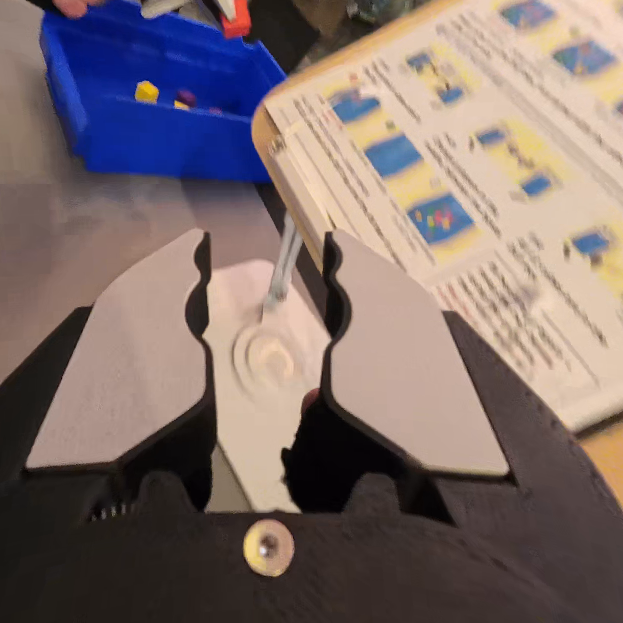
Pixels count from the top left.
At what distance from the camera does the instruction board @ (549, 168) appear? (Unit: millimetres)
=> Looks like 260 mm.
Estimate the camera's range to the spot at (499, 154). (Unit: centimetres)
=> About 26.8 cm.
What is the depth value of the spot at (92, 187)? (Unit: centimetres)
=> Looks like 38.9 cm.
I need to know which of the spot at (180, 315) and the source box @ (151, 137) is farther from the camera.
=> The source box @ (151, 137) is deeper.
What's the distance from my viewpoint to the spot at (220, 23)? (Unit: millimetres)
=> Depth: 286 mm.
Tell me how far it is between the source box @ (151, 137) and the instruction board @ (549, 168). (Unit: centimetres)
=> My estimate is 34.7 cm.
